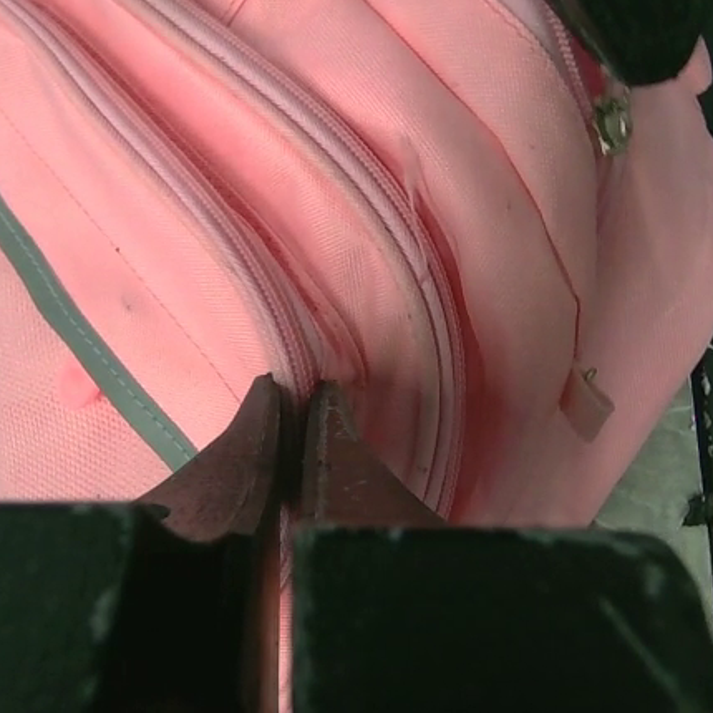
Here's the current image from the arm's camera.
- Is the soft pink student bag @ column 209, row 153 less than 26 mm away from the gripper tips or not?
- No.
